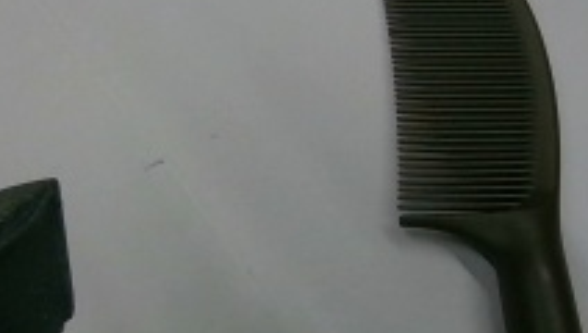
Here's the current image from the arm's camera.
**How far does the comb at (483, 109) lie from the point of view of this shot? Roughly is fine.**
~183 millimetres

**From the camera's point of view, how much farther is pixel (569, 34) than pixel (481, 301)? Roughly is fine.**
~39 millimetres

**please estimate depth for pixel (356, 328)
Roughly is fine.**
~161 millimetres

